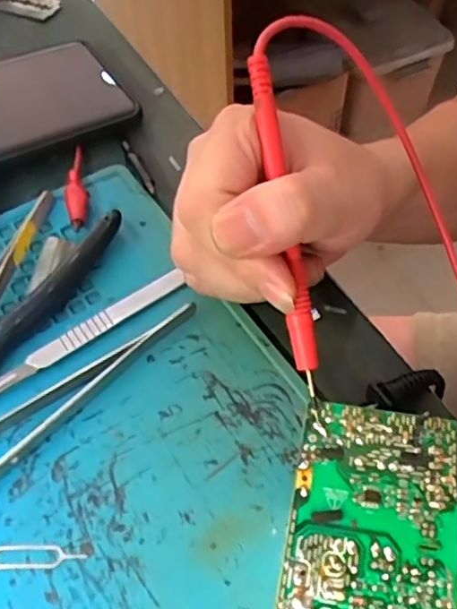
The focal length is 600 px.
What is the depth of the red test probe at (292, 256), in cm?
21.5
